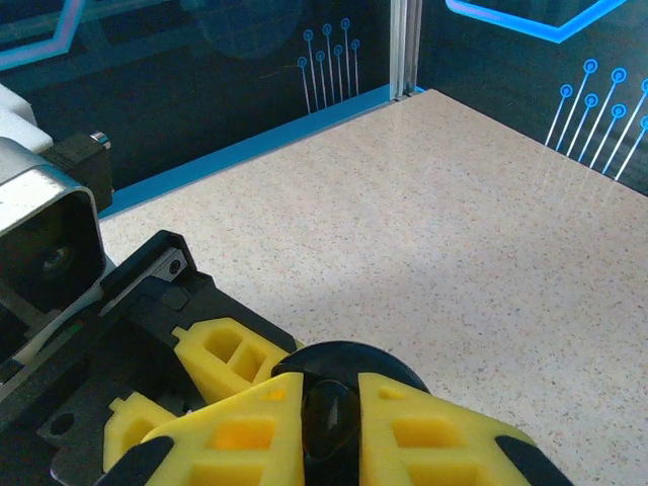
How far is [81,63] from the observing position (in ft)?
1.71

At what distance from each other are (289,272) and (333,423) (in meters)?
0.40

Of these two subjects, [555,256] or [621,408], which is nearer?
[621,408]

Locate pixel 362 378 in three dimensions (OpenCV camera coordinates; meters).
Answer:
(0.008, 0.028, 0.086)

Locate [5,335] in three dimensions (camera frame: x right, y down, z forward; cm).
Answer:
(-7.6, 2.1, 9.3)

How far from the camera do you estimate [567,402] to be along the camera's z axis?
0.34 m

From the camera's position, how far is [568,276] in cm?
43.4

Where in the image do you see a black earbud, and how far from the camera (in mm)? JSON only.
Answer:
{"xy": [329, 422], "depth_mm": 83}

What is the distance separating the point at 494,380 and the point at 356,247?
21.3 centimetres

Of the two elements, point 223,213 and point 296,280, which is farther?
point 223,213

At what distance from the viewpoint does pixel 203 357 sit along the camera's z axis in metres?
0.12

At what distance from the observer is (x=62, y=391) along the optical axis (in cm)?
11.4

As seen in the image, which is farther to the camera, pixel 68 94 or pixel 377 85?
pixel 377 85

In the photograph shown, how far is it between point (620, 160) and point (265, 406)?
617 millimetres

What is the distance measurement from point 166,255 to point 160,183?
1.809 feet

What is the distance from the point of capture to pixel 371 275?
1.510ft

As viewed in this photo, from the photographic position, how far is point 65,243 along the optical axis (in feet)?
0.30

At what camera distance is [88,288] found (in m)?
0.11
